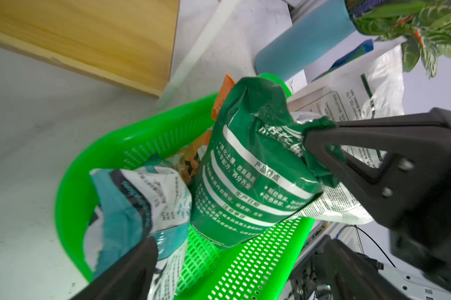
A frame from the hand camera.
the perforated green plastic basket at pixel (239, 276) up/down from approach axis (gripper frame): down: 0.196 m
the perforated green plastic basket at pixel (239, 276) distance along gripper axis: 0.094 m
